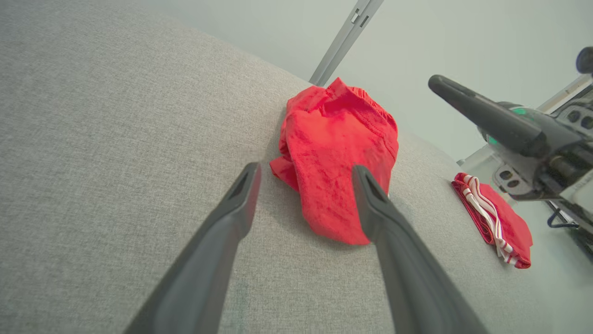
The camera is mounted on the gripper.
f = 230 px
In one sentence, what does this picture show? A robot gripper's two dark fingers point toward a crumpled red cloth on a grey fabric-like surface, with another robot gripper and a folded red-and-white cloth at the right.
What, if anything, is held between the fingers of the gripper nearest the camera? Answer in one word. Nothing
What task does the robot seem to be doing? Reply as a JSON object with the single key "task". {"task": "folding red cloths"}
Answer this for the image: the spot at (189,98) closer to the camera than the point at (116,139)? No
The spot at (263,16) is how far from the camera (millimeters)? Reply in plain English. It's roughly 612 mm from the lens.
